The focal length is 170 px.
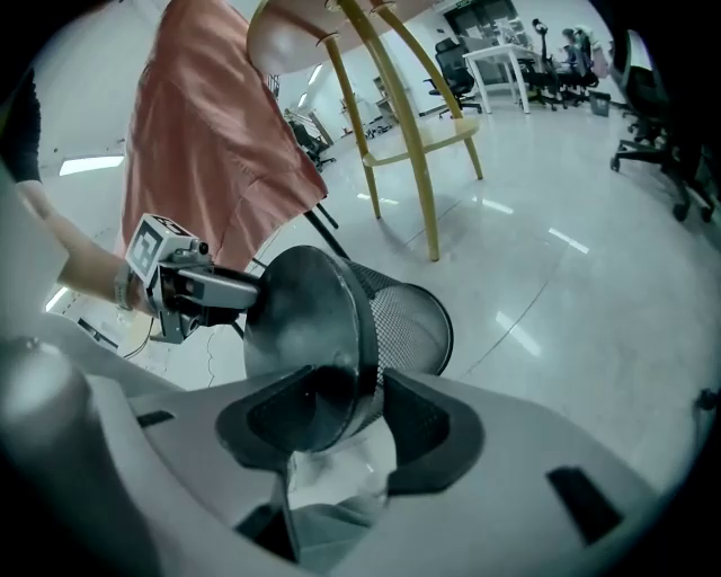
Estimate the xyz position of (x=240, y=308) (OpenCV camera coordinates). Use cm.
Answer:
(-12.9, 2.2, 17.1)

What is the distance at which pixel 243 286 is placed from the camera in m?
0.170

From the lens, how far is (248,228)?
1.128ft

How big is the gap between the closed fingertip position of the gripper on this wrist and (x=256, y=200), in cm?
37.2

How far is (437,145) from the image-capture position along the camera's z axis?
29.1 centimetres

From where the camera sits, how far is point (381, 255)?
608 mm

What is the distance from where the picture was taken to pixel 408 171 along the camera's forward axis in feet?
3.159

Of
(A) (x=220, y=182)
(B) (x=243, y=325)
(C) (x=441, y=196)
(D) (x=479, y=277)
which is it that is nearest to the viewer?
(A) (x=220, y=182)

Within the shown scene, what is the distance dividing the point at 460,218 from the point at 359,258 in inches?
15.67

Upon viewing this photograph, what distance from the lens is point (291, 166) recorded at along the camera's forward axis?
0.351 meters

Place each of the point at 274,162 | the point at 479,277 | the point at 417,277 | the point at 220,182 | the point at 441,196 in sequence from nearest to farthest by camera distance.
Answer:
the point at 220,182
the point at 274,162
the point at 479,277
the point at 417,277
the point at 441,196

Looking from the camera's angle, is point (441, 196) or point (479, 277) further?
point (441, 196)

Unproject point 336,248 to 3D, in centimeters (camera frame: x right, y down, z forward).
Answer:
(-5.2, -11.0, 46.3)

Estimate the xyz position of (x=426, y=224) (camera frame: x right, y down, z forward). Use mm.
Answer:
(184, -164, 407)

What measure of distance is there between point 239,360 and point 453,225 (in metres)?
1.039

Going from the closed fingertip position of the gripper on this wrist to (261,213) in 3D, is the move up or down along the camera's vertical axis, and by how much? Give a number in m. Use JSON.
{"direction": "up", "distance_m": 0.219}

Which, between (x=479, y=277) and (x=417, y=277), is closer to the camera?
(x=479, y=277)

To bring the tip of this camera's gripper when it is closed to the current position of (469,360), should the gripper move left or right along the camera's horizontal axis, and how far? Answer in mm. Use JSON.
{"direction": "right", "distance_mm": 240}

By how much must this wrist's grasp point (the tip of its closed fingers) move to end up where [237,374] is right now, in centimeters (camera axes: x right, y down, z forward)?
(-51.5, 33.0, 51.4)

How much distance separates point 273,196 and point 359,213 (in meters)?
0.671

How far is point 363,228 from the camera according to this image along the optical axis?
2.598 feet

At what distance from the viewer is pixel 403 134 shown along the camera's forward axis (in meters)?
0.284

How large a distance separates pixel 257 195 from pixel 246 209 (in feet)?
0.132

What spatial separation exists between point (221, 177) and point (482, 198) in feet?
2.623

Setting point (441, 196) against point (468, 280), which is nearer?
point (468, 280)

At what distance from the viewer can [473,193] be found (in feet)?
1.805

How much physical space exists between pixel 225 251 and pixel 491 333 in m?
0.631
